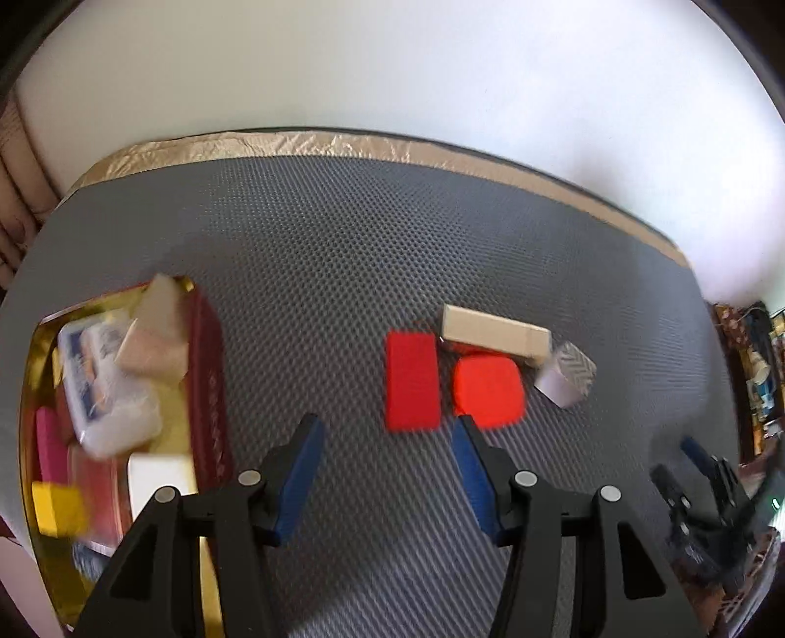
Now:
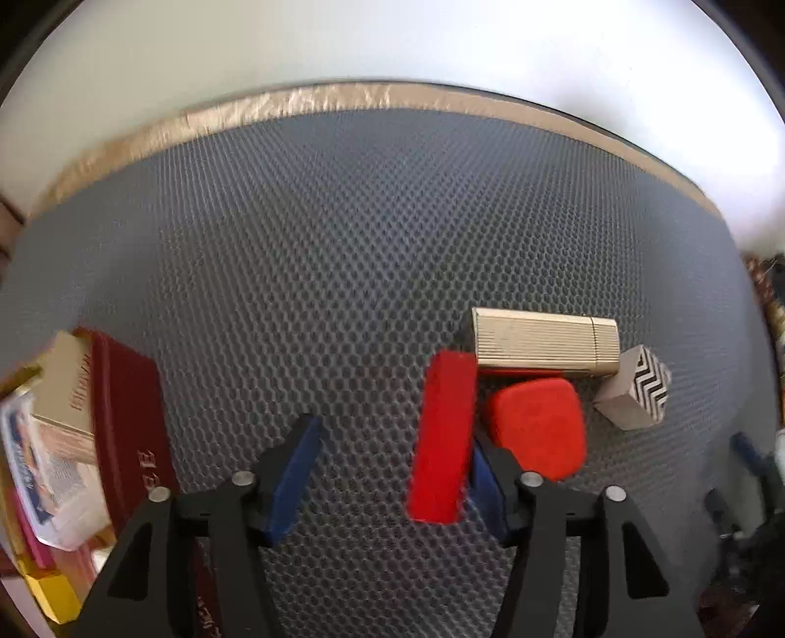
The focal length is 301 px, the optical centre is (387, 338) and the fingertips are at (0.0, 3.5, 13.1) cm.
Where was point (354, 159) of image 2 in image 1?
[376, 200]
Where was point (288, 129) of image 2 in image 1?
[329, 167]
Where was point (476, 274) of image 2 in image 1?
[457, 288]
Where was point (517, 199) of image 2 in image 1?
[497, 241]
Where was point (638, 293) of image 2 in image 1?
[588, 313]
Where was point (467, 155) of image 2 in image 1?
[463, 206]
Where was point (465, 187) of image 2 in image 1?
[457, 229]
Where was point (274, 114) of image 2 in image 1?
[320, 151]
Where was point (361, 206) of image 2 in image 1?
[381, 232]
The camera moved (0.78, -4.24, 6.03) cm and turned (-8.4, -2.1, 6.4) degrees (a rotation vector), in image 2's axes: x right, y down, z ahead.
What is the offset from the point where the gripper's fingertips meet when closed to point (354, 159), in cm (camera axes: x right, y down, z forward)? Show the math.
Same point in image 1: (376, 200)
Lens distortion: too large to triangulate
Depth by eye ≈ 17.6 cm
Right of the camera ≈ -2.2 cm
Down from the camera ≈ -12.0 cm
From the fingertips = (right, down, depth) - fingertips = (-2.2, -12.0, 17.6) - (0.0, 3.5, 13.1) = (-2.2, -15.5, 4.5) cm
Would closing now pinch that exact spot? no
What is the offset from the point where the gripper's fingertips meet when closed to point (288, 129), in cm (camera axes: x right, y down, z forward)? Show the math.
Same point in image 1: (329, 167)
Lens distortion: too large to triangulate
Depth by eye ≈ 19.0 cm
Right of the camera ≈ -8.0 cm
Down from the camera ≈ -16.8 cm
From the fingertips = (right, down, depth) - fingertips = (-8.0, -16.8, 19.0) - (0.0, 3.5, 13.1) = (-8.0, -20.3, 5.9) cm
Would closing now pinch that exact spot? no
